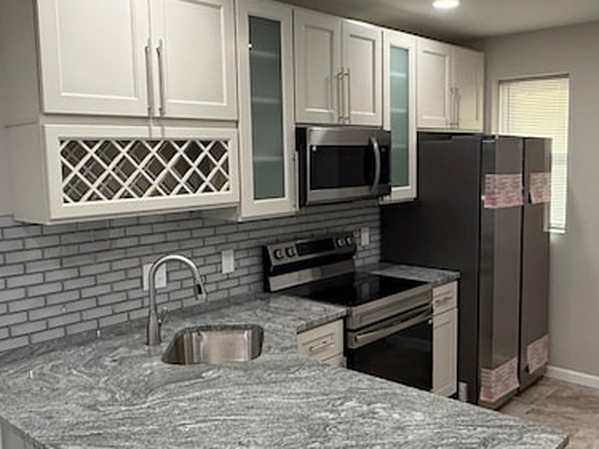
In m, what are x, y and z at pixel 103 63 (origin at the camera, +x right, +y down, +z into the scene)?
(-0.68, -0.56, 2.11)

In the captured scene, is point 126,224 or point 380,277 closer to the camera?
point 126,224

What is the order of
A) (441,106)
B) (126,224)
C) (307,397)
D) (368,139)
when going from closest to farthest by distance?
(307,397) < (126,224) < (368,139) < (441,106)

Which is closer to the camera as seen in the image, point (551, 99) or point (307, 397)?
point (307, 397)

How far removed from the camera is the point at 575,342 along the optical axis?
157 inches

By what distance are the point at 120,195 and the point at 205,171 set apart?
0.41 metres

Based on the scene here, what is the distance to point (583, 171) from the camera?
3.85 metres

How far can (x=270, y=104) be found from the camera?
2711 mm

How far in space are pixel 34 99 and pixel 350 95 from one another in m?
1.56

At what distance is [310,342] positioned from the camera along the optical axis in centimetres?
265

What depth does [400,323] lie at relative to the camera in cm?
307

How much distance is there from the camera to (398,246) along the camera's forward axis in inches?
150

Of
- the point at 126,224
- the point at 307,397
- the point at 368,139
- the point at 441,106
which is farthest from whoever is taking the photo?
the point at 441,106

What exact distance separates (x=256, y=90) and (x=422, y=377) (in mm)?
1779

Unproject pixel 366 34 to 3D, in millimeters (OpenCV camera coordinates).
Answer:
(355, -998, 3130)

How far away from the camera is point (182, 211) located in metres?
2.62

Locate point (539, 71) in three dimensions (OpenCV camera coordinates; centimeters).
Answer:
(161, -103, 395)

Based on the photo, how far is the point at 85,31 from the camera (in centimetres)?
207

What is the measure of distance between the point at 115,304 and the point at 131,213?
1.76ft

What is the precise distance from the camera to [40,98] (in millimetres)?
1997

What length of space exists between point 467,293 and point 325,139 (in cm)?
132

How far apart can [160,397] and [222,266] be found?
1.21 metres

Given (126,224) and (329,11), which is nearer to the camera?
(126,224)
